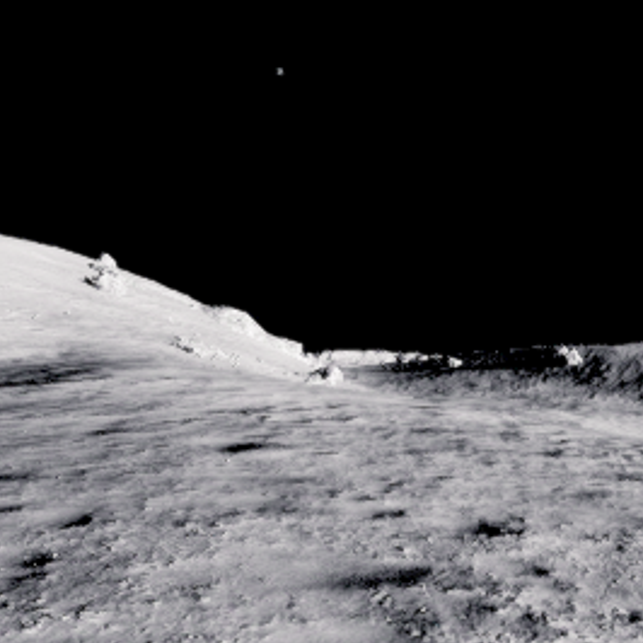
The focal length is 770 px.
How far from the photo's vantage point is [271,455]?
12255 mm

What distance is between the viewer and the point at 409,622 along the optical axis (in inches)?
208

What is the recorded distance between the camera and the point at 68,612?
491cm

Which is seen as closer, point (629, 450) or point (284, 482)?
point (284, 482)

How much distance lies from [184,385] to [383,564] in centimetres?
1975

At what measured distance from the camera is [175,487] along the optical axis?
9.24m

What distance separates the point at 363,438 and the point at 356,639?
1042cm

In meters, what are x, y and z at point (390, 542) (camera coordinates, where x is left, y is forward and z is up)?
(-0.56, 7.39, -2.03)

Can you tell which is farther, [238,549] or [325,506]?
[325,506]

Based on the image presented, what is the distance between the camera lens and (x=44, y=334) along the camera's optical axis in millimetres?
53160

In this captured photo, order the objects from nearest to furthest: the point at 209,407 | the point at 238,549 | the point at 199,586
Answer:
the point at 199,586
the point at 238,549
the point at 209,407

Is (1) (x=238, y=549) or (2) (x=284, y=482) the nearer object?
(1) (x=238, y=549)

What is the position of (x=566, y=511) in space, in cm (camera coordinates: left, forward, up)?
(-276, 978, -222)

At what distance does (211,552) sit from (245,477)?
3.68 meters

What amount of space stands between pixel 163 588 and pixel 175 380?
73.4 ft

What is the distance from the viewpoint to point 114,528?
714 centimetres

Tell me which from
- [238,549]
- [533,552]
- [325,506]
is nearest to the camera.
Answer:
[238,549]

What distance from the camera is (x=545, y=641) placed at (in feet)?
17.1

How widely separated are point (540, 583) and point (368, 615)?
1843 mm

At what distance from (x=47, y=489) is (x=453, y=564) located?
4.75 m

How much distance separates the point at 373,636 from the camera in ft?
16.2

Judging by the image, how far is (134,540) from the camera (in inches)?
266

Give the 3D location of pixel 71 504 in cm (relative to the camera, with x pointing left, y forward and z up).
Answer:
(273, 809, -198)
